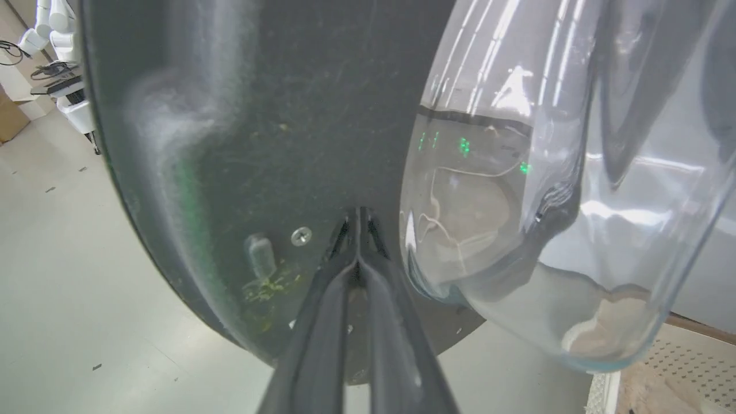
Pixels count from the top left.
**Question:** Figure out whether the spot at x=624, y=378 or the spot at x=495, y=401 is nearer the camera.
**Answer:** the spot at x=624, y=378

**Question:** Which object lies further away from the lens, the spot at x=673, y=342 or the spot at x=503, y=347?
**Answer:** the spot at x=503, y=347

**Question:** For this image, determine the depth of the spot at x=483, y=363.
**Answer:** 50.4 centimeters

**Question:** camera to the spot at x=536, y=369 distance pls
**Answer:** 47.9 centimeters

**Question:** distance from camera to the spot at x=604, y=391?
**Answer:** 35.2 centimeters

